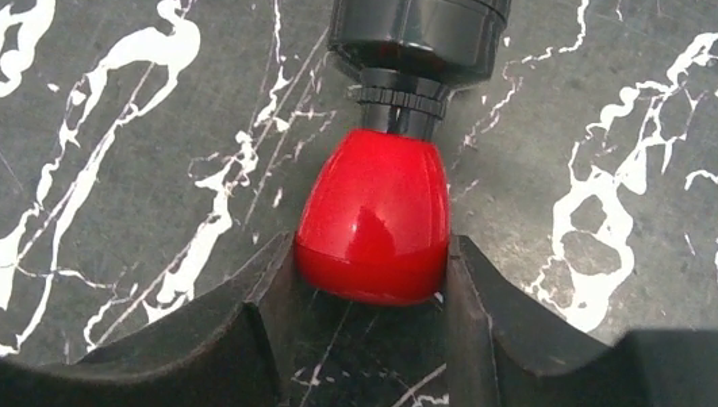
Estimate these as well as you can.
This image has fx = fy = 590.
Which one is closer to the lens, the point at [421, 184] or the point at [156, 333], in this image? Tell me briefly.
The point at [156, 333] is in front.
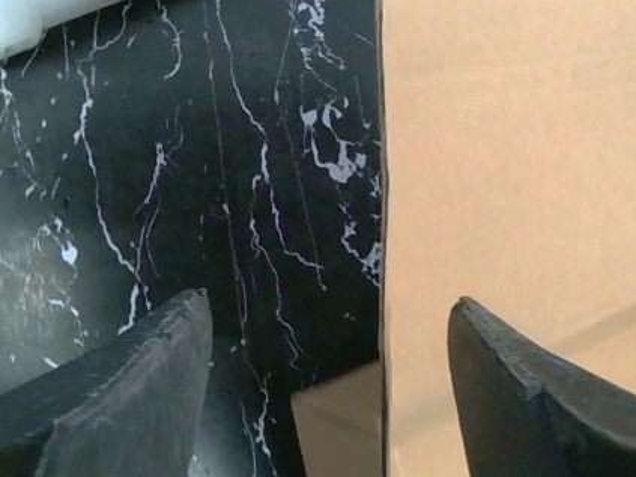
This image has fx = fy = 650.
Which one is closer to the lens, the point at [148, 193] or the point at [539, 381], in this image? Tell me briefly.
The point at [539, 381] is in front.
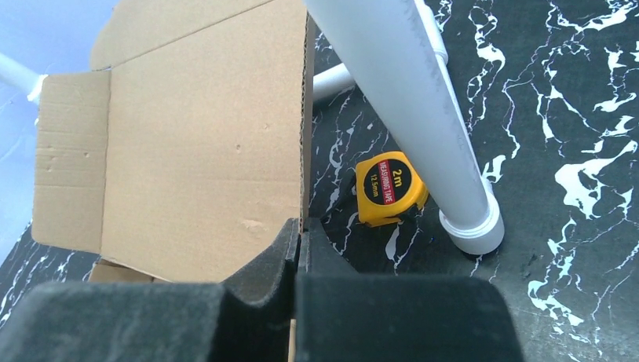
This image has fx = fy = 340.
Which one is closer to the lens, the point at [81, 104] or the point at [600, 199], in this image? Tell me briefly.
The point at [600, 199] is in front.
